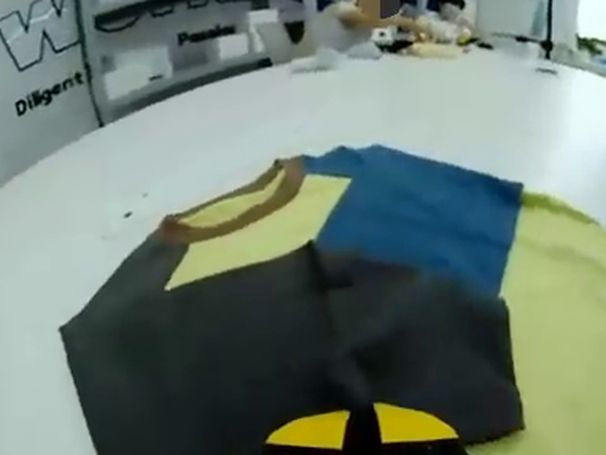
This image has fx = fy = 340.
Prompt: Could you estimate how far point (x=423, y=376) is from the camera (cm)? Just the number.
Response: 12.5

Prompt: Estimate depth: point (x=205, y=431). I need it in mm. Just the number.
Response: 116

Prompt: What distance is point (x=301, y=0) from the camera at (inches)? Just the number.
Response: 103.7

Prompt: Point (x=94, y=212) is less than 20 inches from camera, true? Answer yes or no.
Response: Yes

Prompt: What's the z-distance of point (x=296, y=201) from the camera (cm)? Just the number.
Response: 26.4

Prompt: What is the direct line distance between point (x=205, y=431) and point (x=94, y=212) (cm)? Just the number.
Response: 30.4

